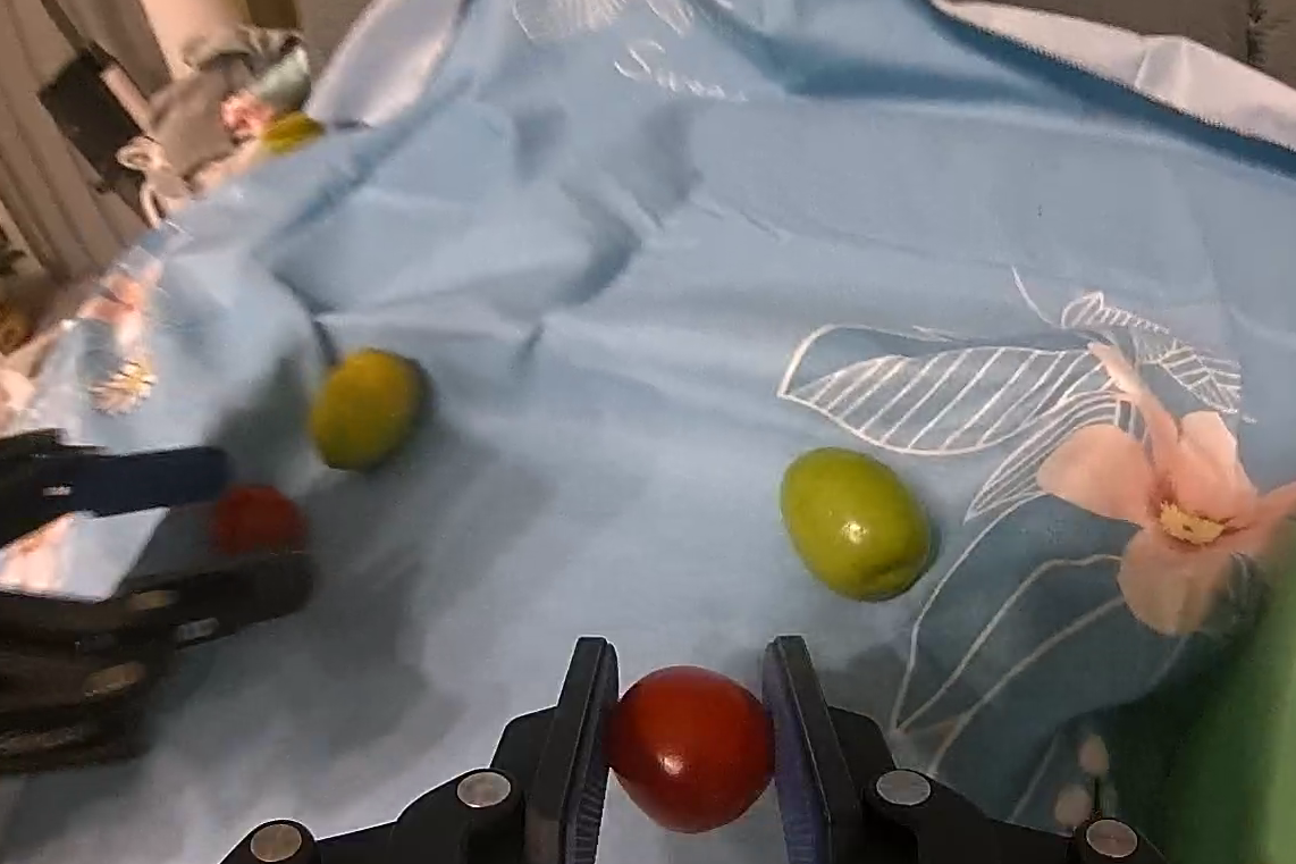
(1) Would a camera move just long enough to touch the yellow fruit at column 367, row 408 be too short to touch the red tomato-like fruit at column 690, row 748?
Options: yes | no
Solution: no
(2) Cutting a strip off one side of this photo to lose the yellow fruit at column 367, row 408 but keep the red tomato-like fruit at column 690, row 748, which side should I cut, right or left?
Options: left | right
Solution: left
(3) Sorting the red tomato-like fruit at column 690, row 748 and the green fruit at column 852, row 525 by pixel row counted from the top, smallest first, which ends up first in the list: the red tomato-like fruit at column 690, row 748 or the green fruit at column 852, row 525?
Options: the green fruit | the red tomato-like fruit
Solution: the green fruit
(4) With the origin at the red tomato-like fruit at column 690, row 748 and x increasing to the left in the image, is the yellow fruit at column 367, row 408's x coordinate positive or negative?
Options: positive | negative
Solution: positive
